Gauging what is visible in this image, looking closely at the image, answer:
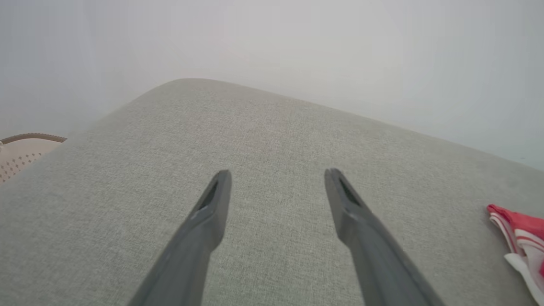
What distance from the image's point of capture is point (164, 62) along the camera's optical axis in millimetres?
601

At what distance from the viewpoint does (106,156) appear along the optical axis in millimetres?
255

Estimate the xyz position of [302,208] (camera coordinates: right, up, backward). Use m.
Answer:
(0.029, -0.053, -0.231)

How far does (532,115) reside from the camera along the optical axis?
533mm

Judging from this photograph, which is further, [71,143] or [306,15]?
[306,15]

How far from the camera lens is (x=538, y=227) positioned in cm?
23.4

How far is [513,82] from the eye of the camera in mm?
497

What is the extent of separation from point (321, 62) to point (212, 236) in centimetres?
54.0

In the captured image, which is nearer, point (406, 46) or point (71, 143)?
point (71, 143)

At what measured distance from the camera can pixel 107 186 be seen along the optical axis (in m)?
0.225

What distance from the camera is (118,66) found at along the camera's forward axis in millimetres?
622

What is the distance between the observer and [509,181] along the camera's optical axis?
0.306 meters

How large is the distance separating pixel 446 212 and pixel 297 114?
9.30 inches

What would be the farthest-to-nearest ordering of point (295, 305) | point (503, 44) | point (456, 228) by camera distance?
point (503, 44) > point (456, 228) > point (295, 305)

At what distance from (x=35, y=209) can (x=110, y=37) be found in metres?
0.549

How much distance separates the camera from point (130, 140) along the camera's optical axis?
281 mm

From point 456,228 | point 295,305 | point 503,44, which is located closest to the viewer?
point 295,305

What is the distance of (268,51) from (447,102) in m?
0.458

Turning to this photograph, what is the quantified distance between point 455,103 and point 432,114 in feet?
0.183

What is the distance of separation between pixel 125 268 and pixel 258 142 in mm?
185

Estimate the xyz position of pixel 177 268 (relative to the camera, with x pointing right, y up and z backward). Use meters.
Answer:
(-0.024, -0.030, -0.063)

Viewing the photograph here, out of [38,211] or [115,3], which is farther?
[115,3]

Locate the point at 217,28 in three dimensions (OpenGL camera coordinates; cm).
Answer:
(-12.8, 29.0, -53.2)
